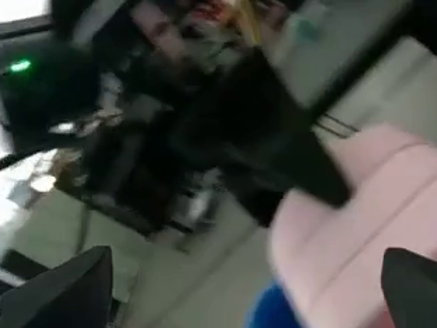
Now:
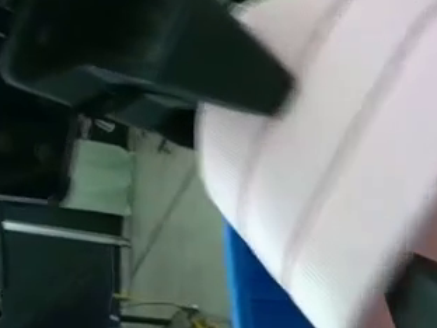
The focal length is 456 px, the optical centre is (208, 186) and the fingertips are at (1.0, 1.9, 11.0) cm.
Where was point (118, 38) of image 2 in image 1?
[251, 133]
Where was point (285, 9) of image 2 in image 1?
[359, 147]
